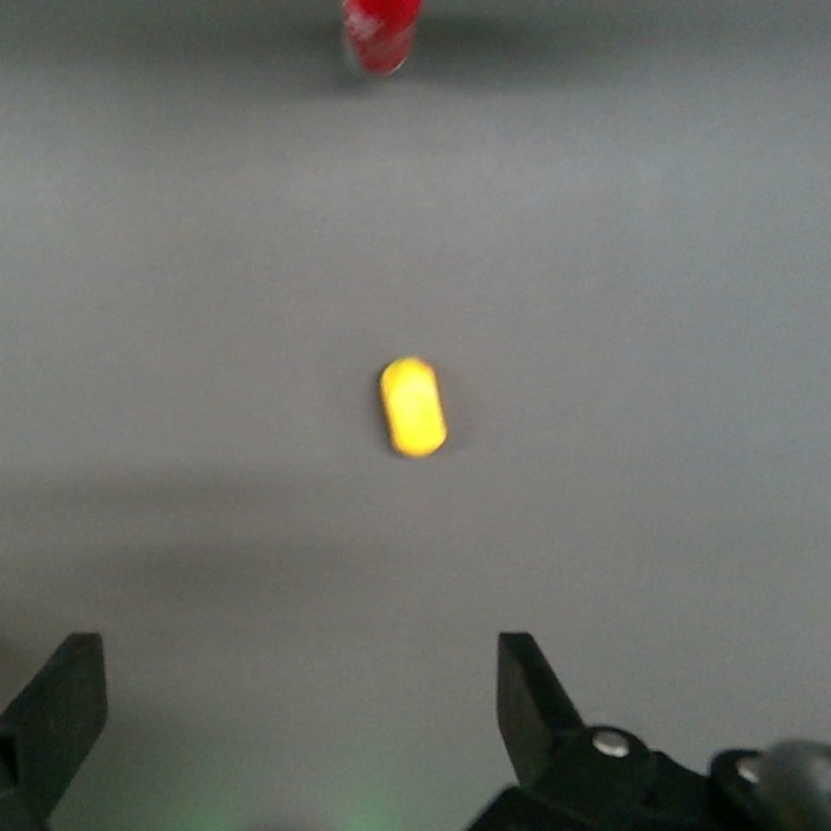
How far should the end effector advance along its axis to be level with the yellow lemon located at [414, 405]? Give it in inches. Number only.
15.3
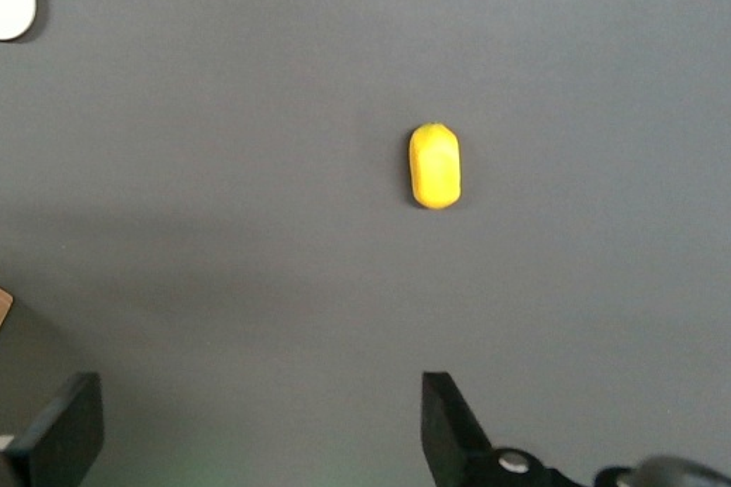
How far should the end effector advance along its axis to be level with the lemon located at [435, 165]? Give it in inches. Number only.
14.1
